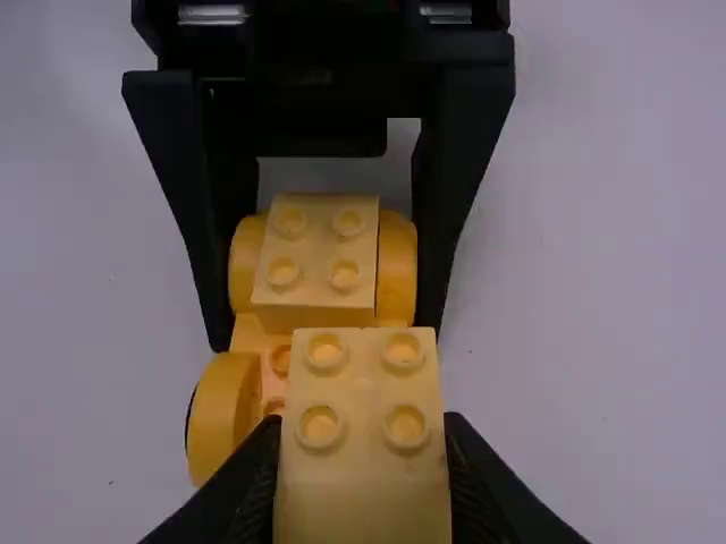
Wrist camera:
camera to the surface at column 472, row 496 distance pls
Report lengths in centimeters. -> 6.9 cm.
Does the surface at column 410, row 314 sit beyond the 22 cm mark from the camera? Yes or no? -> No.
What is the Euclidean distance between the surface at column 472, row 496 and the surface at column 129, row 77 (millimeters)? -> 119 mm.
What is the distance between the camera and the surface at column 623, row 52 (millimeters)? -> 230 mm.
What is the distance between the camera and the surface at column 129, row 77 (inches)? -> 4.3 in.
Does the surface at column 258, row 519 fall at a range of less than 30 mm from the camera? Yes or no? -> No.
